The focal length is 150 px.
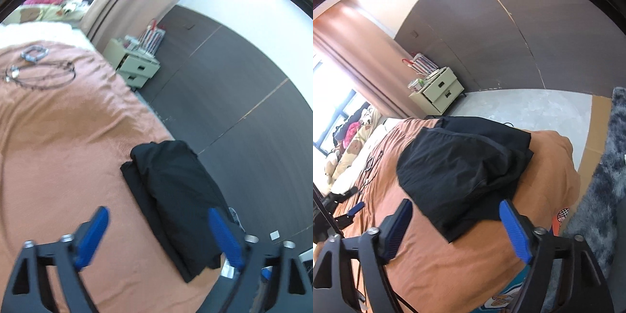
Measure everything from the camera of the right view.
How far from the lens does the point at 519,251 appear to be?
84mm

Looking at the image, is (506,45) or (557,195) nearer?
(557,195)

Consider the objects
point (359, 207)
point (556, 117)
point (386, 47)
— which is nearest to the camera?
point (359, 207)

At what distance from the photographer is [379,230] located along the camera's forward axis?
73 millimetres

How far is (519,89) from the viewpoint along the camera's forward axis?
1210 mm

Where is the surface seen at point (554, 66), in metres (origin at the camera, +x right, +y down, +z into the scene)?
(0.596, -0.627, 0.791)

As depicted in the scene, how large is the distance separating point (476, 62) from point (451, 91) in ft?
1.414

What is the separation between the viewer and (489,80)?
1.308 metres

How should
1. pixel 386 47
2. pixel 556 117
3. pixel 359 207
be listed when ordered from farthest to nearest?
pixel 386 47 → pixel 556 117 → pixel 359 207

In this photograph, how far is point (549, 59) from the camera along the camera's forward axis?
0.779m

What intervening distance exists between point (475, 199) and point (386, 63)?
179.1cm

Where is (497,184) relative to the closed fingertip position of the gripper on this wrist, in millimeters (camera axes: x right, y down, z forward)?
(62, 7, 153)

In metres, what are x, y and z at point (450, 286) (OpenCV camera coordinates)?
(-0.032, 0.255, 0.219)

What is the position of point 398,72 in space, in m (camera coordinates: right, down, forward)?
(-0.788, -0.981, 1.410)

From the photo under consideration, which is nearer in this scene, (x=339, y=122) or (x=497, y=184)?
(x=497, y=184)

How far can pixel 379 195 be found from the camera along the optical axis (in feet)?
1.567

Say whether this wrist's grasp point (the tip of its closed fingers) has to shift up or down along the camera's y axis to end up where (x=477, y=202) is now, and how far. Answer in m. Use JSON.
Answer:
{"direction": "down", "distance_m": 0.042}

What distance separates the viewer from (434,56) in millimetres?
1348

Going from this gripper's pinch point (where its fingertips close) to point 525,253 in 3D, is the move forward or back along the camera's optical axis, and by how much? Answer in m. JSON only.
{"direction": "back", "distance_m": 0.053}

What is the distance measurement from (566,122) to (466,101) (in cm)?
107.6

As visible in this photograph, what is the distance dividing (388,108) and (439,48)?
82.7 cm

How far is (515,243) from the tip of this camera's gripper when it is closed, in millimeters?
57

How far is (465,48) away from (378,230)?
141.5 centimetres

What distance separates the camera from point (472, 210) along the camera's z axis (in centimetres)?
27.6

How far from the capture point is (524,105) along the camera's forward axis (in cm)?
108.2

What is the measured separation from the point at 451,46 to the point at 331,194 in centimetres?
143.1

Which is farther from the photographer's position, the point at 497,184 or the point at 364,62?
the point at 364,62
